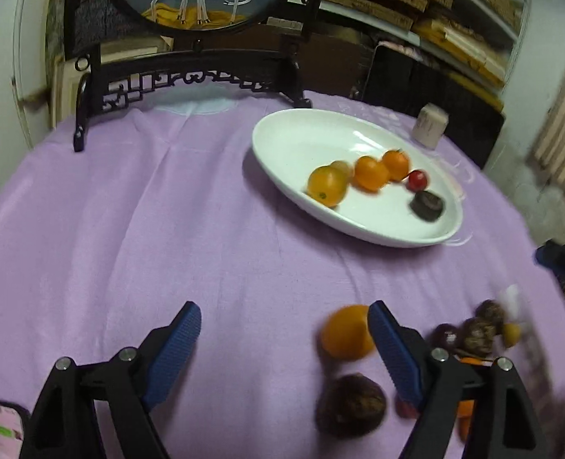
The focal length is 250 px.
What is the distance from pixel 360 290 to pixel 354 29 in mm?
1233

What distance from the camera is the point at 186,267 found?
165 millimetres

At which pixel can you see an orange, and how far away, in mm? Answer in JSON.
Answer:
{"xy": [347, 331], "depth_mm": 126}

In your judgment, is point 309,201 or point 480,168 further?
point 480,168

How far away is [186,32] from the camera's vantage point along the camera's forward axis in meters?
0.262

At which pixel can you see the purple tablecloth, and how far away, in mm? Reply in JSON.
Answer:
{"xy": [161, 242], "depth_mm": 174}

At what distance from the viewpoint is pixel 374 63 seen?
85.5 cm

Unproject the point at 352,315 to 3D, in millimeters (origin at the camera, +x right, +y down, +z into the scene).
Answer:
(39, 48, 131)

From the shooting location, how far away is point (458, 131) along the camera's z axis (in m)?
1.060

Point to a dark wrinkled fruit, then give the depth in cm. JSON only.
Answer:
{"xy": [351, 405], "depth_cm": 10.2}

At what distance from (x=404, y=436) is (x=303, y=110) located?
1.226 ft

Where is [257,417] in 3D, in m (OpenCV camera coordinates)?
(-0.014, 0.102, 0.108)

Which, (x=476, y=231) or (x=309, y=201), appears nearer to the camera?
(x=309, y=201)

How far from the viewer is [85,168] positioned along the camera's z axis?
8.54 inches

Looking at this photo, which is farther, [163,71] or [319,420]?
[163,71]

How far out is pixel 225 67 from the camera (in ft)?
1.138

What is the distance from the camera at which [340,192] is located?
0.209 metres

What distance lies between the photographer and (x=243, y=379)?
123 mm

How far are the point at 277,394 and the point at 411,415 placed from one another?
0.090 meters

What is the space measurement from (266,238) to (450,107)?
1.324 metres
